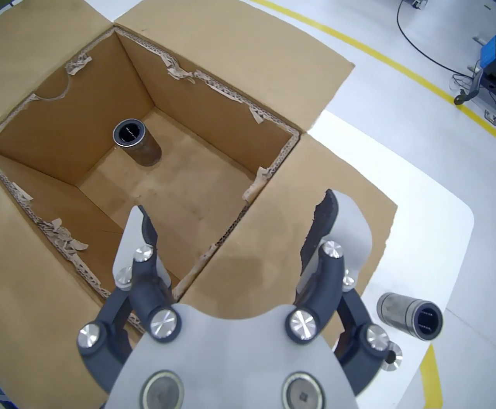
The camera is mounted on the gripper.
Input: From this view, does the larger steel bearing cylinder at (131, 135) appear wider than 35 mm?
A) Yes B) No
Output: A
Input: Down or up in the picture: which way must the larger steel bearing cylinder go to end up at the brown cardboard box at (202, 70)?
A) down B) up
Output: B
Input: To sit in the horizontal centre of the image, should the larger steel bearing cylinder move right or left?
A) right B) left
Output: A
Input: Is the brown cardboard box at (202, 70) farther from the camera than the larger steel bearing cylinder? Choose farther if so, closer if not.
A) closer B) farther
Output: A
